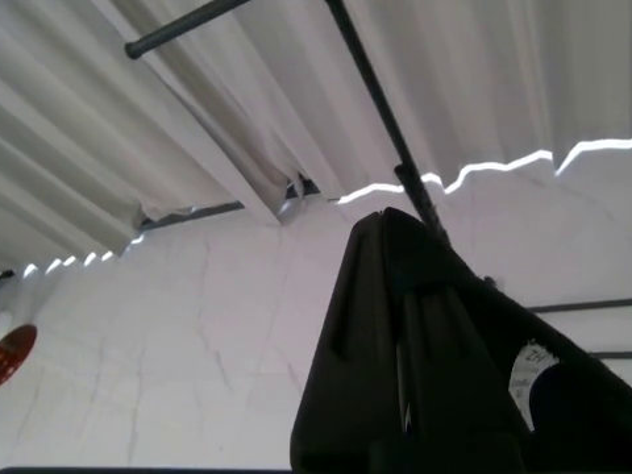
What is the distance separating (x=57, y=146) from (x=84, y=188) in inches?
12.32

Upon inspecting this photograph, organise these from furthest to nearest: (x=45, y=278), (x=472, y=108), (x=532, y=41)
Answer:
(x=45, y=278) → (x=472, y=108) → (x=532, y=41)

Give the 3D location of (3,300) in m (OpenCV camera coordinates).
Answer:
(-2.039, 0.420, 2.931)

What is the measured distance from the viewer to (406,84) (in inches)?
56.45

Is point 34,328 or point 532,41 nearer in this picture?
point 532,41

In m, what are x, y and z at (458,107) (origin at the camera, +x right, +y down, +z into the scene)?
(0.513, -0.464, 1.492)

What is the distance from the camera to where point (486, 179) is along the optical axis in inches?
63.93

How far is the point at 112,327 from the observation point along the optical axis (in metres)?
2.195

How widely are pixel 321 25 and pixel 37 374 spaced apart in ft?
7.176

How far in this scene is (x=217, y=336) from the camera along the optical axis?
1815 millimetres

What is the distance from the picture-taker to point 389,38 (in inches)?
52.19

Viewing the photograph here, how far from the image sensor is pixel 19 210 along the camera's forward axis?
243.7 centimetres

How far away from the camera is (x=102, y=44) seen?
154.7cm

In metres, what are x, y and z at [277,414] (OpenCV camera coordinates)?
(-0.129, 0.606, 1.468)

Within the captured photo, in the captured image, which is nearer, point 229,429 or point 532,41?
point 532,41

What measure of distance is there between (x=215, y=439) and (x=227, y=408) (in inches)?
4.15

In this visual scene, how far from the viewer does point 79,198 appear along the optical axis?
7.696 feet

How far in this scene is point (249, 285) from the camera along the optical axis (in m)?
1.902

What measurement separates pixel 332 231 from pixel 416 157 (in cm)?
47.1

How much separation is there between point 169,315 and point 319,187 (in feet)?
3.012

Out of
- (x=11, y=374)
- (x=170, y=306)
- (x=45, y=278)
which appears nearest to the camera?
(x=170, y=306)

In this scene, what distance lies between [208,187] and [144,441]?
1136 millimetres

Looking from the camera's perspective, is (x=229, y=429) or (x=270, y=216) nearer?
(x=229, y=429)
